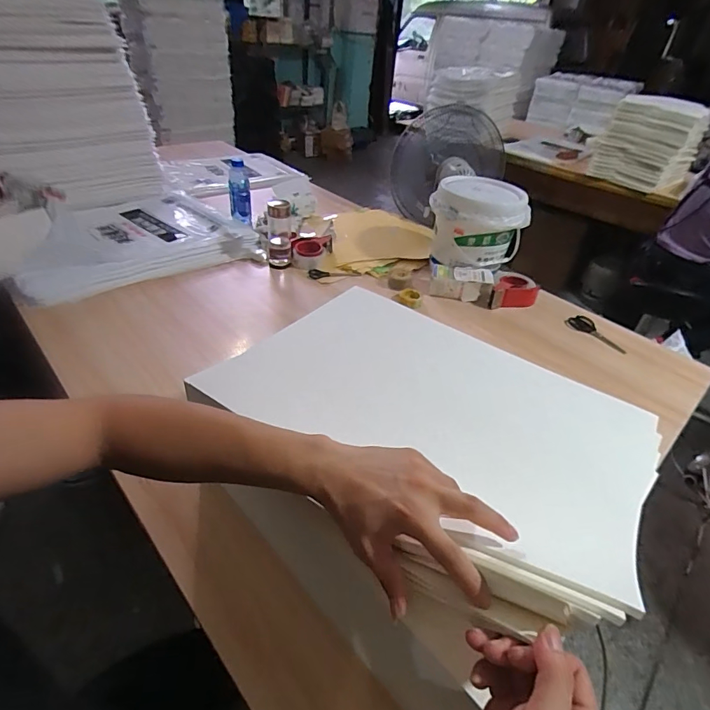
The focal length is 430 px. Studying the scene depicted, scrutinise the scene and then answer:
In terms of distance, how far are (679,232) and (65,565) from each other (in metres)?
2.644

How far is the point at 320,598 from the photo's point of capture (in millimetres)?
549

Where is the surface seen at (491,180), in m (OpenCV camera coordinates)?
(0.430, -0.548, 1.353)

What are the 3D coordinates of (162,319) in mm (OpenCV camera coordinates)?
(-484, -90, 1081)

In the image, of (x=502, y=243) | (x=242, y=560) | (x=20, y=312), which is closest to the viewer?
(x=242, y=560)

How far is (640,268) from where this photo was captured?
2006mm

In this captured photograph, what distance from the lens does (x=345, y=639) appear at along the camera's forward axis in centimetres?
51.4

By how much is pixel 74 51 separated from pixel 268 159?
102.4 centimetres

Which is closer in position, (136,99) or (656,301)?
(136,99)

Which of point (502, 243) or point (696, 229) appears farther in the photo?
point (696, 229)

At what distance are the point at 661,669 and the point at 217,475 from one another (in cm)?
153.8

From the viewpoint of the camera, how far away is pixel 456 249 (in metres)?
1.231

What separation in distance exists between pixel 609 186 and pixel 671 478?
1576 millimetres

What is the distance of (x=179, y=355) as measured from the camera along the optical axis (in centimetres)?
100.8

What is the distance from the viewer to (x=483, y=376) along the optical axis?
676 millimetres

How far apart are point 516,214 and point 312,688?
1126mm

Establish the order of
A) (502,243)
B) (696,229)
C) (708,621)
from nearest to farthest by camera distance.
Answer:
(502,243), (708,621), (696,229)

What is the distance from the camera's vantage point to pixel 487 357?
0.684 metres

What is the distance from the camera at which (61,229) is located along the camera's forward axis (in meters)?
1.129

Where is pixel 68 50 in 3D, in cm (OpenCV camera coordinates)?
(-75.7, -80.4, 113.5)

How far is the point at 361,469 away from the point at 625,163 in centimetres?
254.4

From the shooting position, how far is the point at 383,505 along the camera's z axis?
367 millimetres
